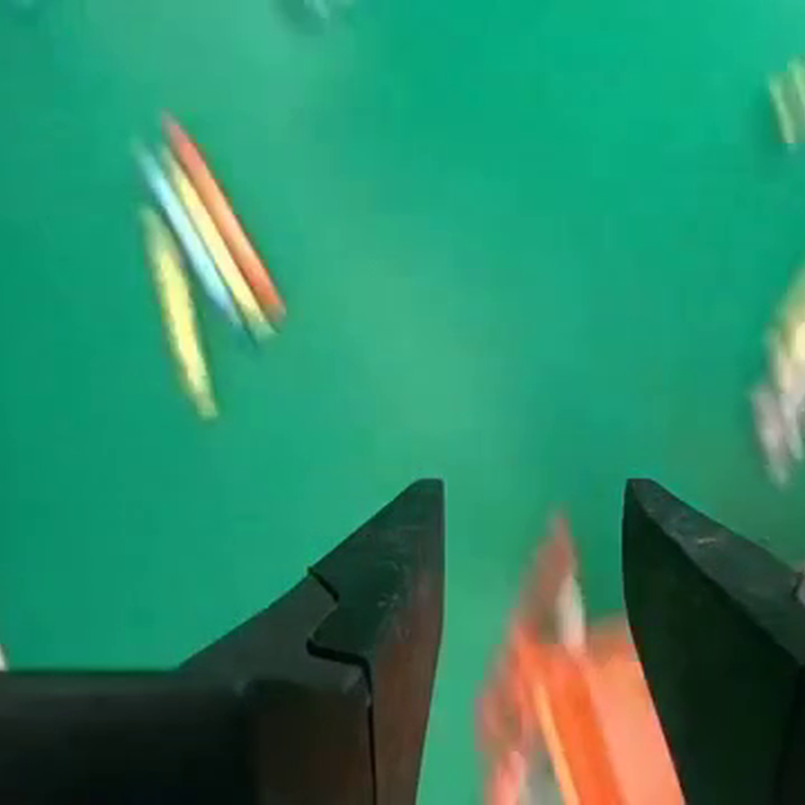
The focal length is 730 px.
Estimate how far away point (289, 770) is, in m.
0.038
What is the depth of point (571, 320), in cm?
30.5
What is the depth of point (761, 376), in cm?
29.5
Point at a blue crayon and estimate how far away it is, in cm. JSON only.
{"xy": [197, 256], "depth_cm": 31.6}
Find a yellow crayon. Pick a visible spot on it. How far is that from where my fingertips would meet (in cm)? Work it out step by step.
Where the fingertips would meet: at (549, 522), depth ~ 10.9 cm
Yellow crayon: at (177, 309), depth ~ 31.6 cm
Ahead = object depth - fingertip depth = 31.6 - 10.9 = 20.7 cm
Right of the fingertips ~ -14.1 cm
Down from the fingertips ~ -5.7 cm
Total distance = sqrt(ahead**2 + right**2 + down**2) = sqrt(20.7**2 + (-14.1)**2 + (-5.7)**2) = 25.7 cm
